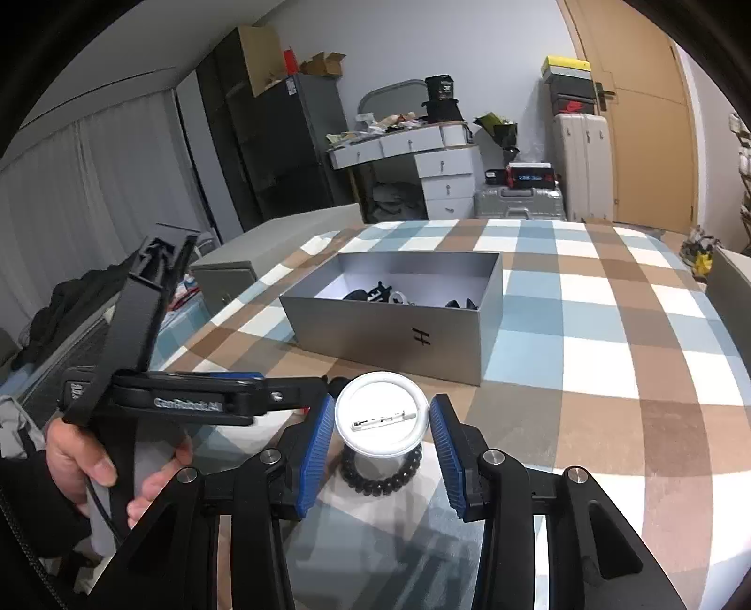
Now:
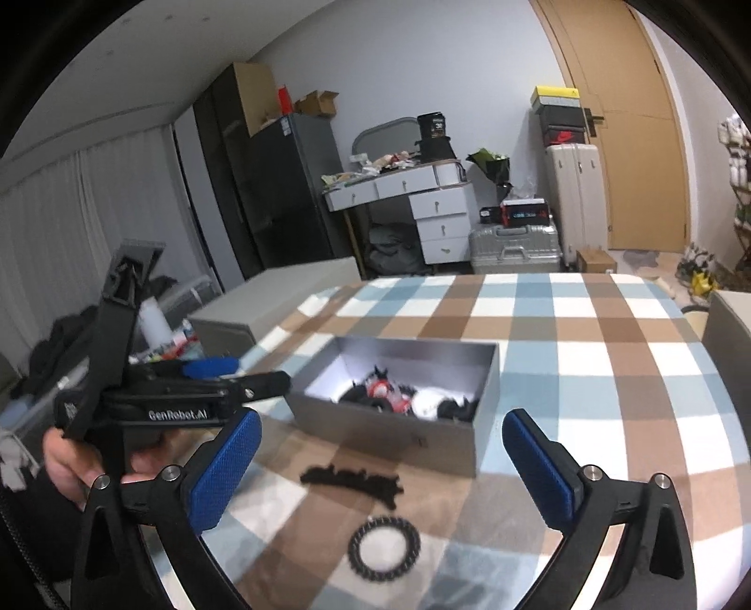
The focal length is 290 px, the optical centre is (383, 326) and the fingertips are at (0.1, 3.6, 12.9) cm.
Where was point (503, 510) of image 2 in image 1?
[511, 418]
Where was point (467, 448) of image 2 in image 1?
[472, 342]
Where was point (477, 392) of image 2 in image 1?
[479, 296]
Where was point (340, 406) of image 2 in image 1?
[340, 301]
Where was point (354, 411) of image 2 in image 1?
[354, 305]
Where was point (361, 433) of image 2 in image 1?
[360, 337]
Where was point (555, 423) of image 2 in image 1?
[561, 339]
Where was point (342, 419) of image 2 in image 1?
[342, 320]
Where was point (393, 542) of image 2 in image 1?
[391, 452]
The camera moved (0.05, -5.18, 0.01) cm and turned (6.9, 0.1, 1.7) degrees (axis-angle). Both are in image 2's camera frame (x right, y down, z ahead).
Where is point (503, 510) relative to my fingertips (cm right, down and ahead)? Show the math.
Match in image 1: (511, 418)
Lens distortion: too large to triangulate
Depth ≈ 16.0 cm
Right of the camera ≈ 8.4 cm
Down from the camera ≈ 12.9 cm
From the fingertips = (right, down, depth) - fingertips = (8.4, 12.9, 16.0) - (0.1, 3.6, 12.9) = (8.3, 9.3, 3.1) cm
Would closing now pinch that exact spot? no
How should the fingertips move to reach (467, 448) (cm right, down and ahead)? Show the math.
Match in image 1: (472, 342)
Lens distortion: too large to triangulate
Depth ≈ 17.7 cm
Right of the camera ≈ 5.6 cm
Down from the camera ≈ 8.3 cm
From the fingertips = (right, down, depth) - fingertips = (5.6, 8.3, 17.7) - (0.1, 3.6, 12.9) = (5.5, 4.7, 4.8) cm
Would closing now pinch that exact spot? no
